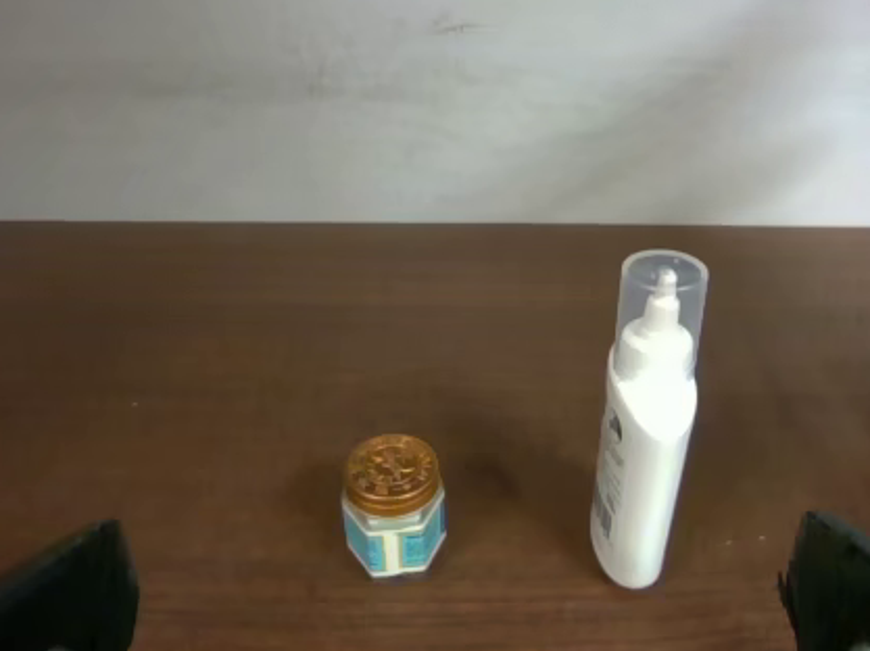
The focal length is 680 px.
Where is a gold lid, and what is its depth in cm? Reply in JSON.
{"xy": [393, 480], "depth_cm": 27.3}
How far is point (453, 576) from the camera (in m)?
0.293
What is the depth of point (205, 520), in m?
0.322
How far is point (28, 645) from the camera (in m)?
0.073
